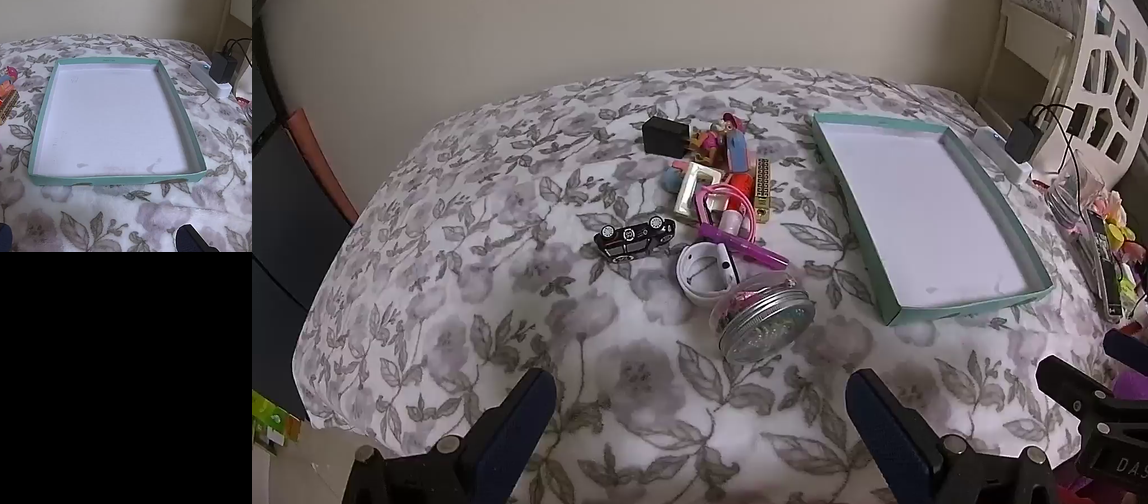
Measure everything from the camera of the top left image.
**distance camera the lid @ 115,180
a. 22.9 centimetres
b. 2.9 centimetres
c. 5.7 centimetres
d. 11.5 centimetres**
a

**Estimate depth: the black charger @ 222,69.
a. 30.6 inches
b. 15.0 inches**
b

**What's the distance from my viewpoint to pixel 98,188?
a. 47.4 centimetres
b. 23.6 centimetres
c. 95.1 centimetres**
b

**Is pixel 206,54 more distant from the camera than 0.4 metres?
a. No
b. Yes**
b

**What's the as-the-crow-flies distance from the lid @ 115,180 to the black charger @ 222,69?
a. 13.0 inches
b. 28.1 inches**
a

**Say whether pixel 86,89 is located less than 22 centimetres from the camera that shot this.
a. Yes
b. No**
b

